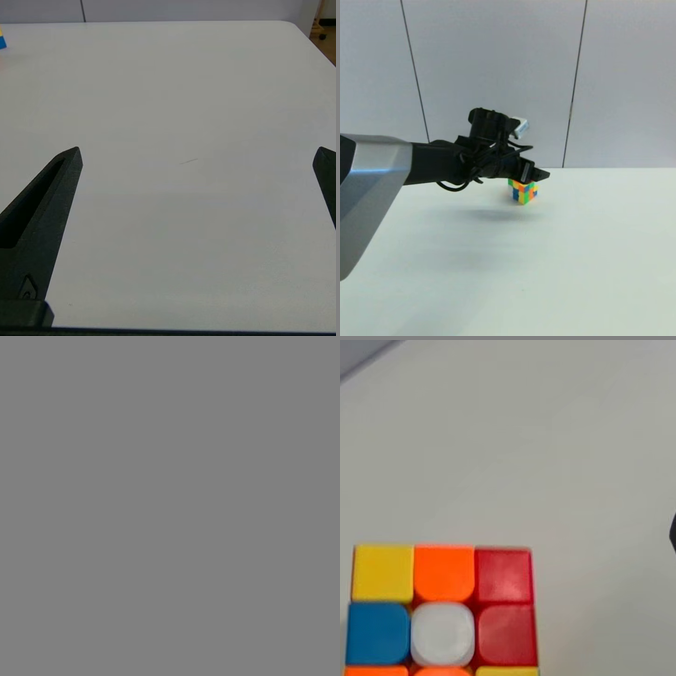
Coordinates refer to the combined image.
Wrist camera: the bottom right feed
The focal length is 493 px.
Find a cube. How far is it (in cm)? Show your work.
Location: (440, 640)
Opposite edges: (347, 640), (537, 640)
Size in the image = 537 − 347 = 190 px
Real size ≈ 5.7 cm
Distance = focal length × real size / size in the image = 493 × 5.7 / 190 = 14.8 cm
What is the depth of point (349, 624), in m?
0.147
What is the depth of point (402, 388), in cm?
25.5
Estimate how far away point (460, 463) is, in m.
0.239
